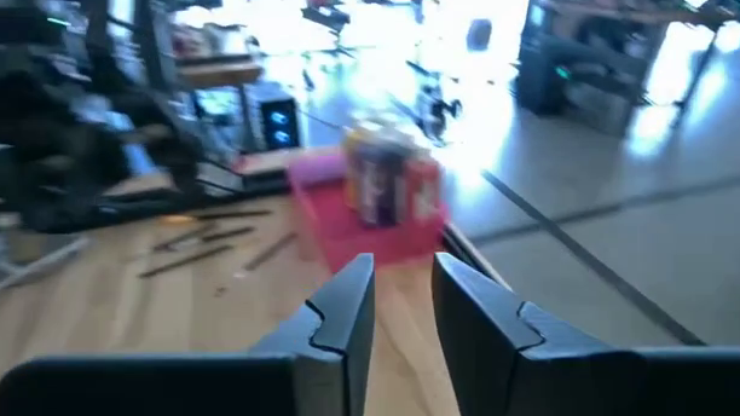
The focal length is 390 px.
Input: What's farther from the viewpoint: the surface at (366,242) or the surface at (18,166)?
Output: surface at (366,242)
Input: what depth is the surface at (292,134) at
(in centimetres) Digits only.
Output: 241
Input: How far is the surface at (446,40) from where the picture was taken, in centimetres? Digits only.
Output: 428
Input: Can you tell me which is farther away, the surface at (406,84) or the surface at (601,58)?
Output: surface at (406,84)
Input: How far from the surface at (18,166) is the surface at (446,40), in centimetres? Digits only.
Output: 450
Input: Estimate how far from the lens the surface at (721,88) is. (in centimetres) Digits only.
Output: 360
